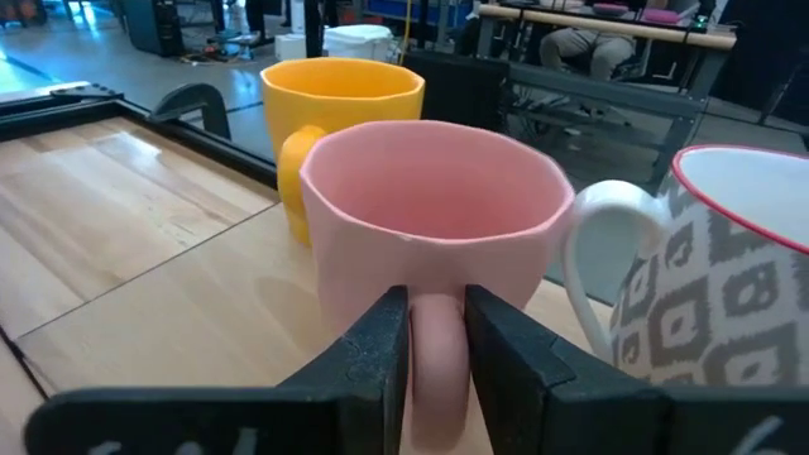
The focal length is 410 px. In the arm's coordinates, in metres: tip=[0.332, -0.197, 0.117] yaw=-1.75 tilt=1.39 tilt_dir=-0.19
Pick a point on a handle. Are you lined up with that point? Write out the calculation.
Handle: pixel (613, 195)
Going straight down, the gripper lands at: (442, 299)
Gap right in the picture: about 0.061 m
Gap up in the picture: about 0.043 m
Picture right, in the arm's axes = (cos(yaw), sin(yaw)) = (cos(-1.75), sin(-1.75)) = (-0.178, -0.984)
Picture up, in the arm's axes = (-sin(yaw), cos(yaw)) = (0.984, -0.178)
Move = gap right * picture right + gap up * picture up = 0.061 * (-0.178, -0.984) + 0.043 * (0.984, -0.178) = (0.031, -0.068) m
Goal = tip + move = (0.332, -0.197) + (0.031, -0.068) = (0.363, -0.265) m
Distance to move = sqrt(0.031^2 + (-0.068)^2) = 0.075 m
Lined up (within 0.02 m)? 0.075 >= 0.02, so no
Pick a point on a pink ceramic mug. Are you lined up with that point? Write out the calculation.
Pink ceramic mug: pixel (439, 201)
Going straight down, the gripper lands at: (442, 299)
Gap right in the picture: about 0.005 m
Gap up in the picture: about 0.073 m
Picture right, in the arm's axes = (cos(yaw), sin(yaw)) = (cos(-1.75), sin(-1.75)) = (-0.178, -0.984)
Picture up, in the arm's axes = (-sin(yaw), cos(yaw)) = (0.984, -0.178)
Move = gap right * picture right + gap up * picture up = 0.005 * (-0.178, -0.984) + 0.073 * (0.984, -0.178) = (0.071, -0.018) m
Goal = tip + move = (0.332, -0.197) + (0.071, -0.018) = (0.403, -0.215) m
Distance to move = sqrt(0.071^2 + (-0.018)^2) = 0.073 m
Lined up (within 0.02 m)? 0.073 >= 0.02, so no
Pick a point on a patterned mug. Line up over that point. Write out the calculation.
Patterned mug: pixel (709, 324)
Going straight down, the gripper lands at: (442, 299)
Gap right in the picture: about 0.083 m
Gap up in the picture: about 0.007 m (measured in the arm's xy plane; from this camera angle, the point appears below the landing spot)
Picture right, in the arm's axes = (cos(yaw), sin(yaw)) = (cos(-1.75), sin(-1.75)) = (-0.178, -0.984)
Picture up, in the arm's axes = (-sin(yaw), cos(yaw)) = (0.984, -0.178)
Move = gap right * picture right + gap up * picture up = 0.083 * (-0.178, -0.984) + 0.007 * (0.984, -0.178) = (-0.008, -0.083) m
Goal = tip + move = (0.332, -0.197) + (-0.008, -0.083) = (0.324, -0.280) m
Distance to move = sqrt((-0.008)^2 + (-0.083)^2) = 0.083 m
Lined up to begin with (within 0.02 m)? 0.083 >= 0.02, so no
